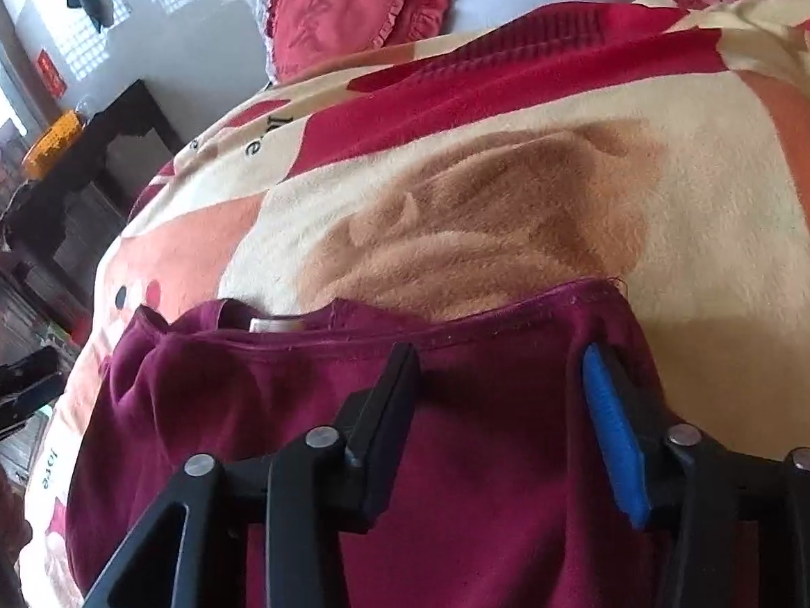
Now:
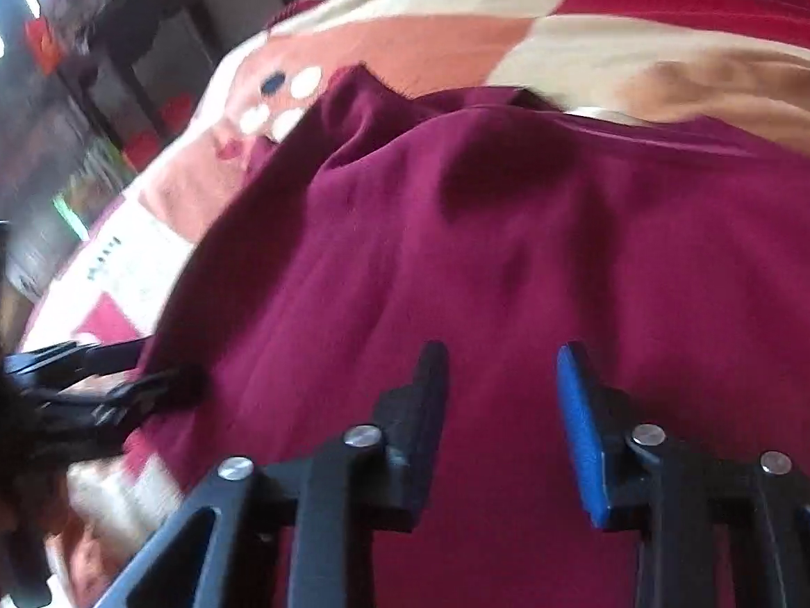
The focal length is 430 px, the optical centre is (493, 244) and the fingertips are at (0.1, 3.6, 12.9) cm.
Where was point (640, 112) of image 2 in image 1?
[304, 300]
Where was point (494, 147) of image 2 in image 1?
[173, 380]
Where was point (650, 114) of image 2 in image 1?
[308, 303]
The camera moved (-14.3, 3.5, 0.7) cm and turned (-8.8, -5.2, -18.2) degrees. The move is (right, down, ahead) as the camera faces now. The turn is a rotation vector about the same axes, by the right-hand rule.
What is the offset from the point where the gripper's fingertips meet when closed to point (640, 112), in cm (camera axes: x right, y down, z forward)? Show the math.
Match in image 1: (304, 300)
Lens distortion: too large to triangulate
Depth by eye ≈ 19.1 cm
Right of the camera ≈ 7.1 cm
Down from the camera ≈ -6.4 cm
From the fingertips = (right, down, depth) - fingertips = (7.1, -6.4, 19.1) - (0.1, 3.6, 12.9) = (7.0, -10.0, 6.2) cm
Would the fingertips close on that exact spot? no
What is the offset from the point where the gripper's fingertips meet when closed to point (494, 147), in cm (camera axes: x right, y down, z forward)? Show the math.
Match in image 1: (173, 380)
Lens distortion: too large to triangulate
Depth by eye ≈ 17.5 cm
Right of the camera = (x - centre x) × depth / focal length = (494 - 493) × 17.5 / 430 = 0.0 cm
Down from the camera = (y - centre y) × depth / focal length = (147 - 244) × 17.5 / 430 = -3.9 cm
From the fingertips = (right, down, depth) - fingertips = (0.0, -3.9, 17.5) - (0.1, 3.6, 12.9) = (-0.1, -7.5, 4.6) cm
Would the fingertips close on that exact spot? no
